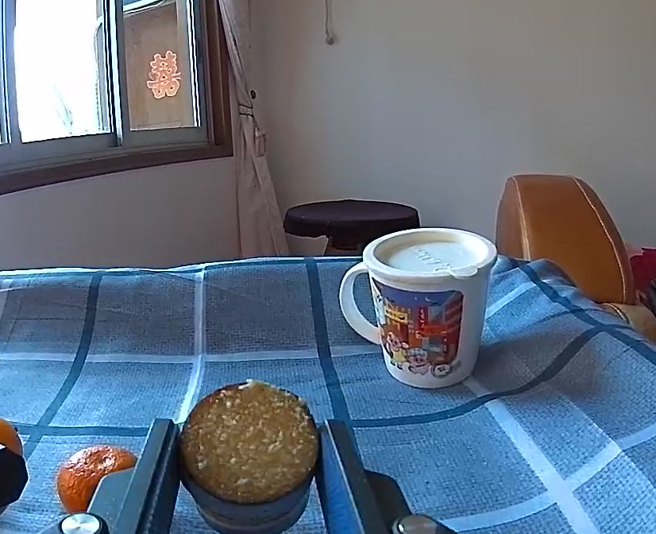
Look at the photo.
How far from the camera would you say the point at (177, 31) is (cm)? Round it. It's 214 cm away.
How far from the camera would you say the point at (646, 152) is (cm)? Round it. 194 cm or so.
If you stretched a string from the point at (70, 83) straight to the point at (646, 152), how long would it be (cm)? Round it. Best guess: 252 cm.
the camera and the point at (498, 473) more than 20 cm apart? yes
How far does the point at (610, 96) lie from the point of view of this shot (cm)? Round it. I'd say 194 cm.
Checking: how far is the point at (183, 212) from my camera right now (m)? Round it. Around 2.11 m.
